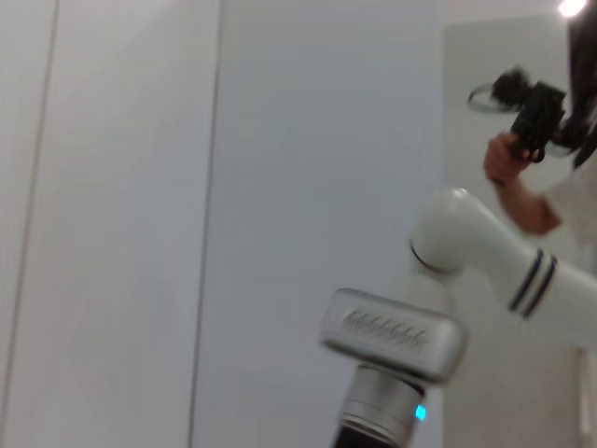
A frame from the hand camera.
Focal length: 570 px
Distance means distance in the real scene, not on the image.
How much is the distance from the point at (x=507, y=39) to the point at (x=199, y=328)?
66.0in
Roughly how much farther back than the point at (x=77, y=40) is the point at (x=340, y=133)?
11.7in
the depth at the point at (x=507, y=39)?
80.5in
